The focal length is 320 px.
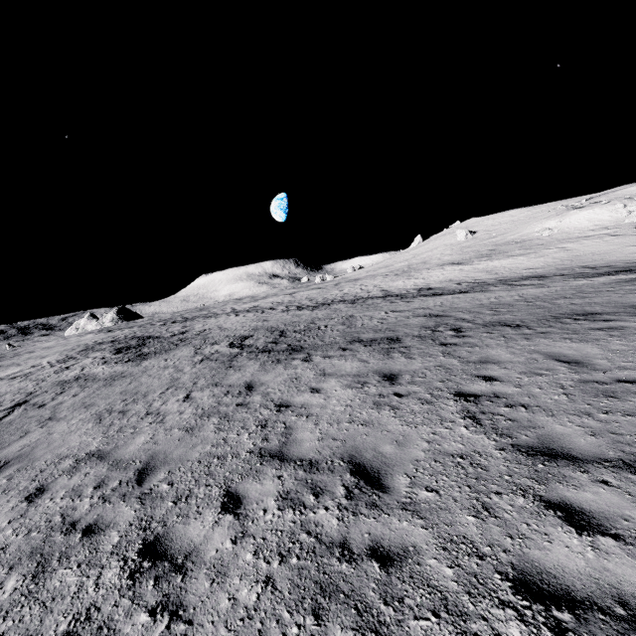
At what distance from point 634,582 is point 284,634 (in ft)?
9.53

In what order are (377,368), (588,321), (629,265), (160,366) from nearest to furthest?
(377,368), (588,321), (160,366), (629,265)

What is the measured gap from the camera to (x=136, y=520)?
4.52 m

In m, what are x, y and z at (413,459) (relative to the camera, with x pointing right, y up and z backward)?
(1.42, -2.10, -4.72)

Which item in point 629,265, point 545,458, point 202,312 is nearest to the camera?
point 545,458

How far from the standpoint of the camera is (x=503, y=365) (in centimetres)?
775

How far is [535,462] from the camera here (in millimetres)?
4188

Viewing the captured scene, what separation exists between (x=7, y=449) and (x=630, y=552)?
12170mm

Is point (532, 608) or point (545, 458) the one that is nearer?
point (532, 608)

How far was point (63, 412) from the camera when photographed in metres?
10.7

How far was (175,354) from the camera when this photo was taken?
61.1ft

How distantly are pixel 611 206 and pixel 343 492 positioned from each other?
5239cm

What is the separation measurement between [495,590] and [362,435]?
3.05m

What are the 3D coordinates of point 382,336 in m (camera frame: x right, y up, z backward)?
(2.68, -0.77, -13.30)

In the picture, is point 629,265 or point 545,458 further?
point 629,265

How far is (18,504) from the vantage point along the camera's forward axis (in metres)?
5.52

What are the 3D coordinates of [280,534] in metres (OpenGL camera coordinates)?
(-0.44, -2.57, -3.78)

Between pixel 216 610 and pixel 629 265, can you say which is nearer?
pixel 216 610

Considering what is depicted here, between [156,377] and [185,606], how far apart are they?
11.8 meters

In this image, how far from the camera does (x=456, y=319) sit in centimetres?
1391

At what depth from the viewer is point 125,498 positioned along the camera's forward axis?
5105mm

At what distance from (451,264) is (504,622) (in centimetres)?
4384

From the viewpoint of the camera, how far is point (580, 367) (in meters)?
6.84
